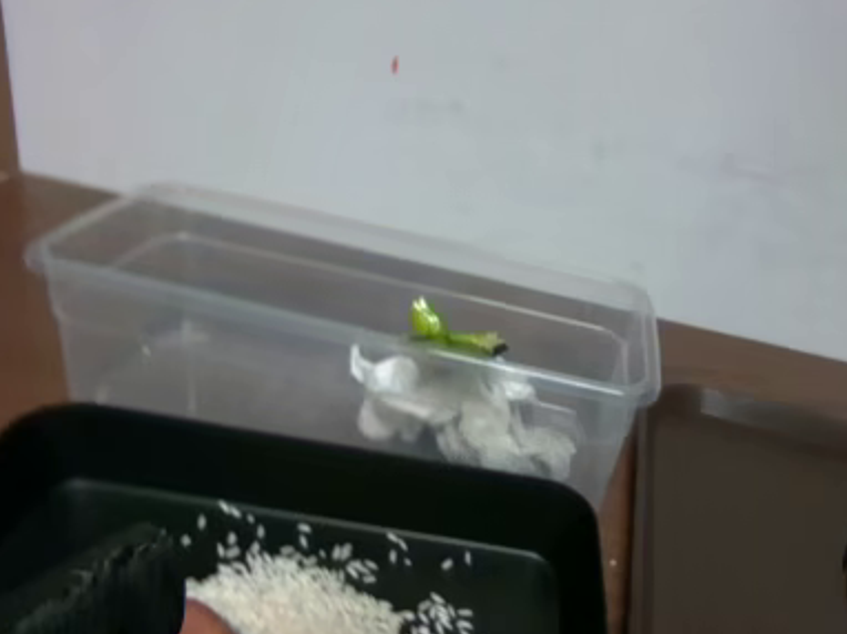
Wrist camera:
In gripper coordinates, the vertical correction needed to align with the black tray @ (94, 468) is 15.3 cm down.
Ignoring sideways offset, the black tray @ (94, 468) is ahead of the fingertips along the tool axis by 20.7 cm.
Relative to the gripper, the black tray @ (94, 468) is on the left.
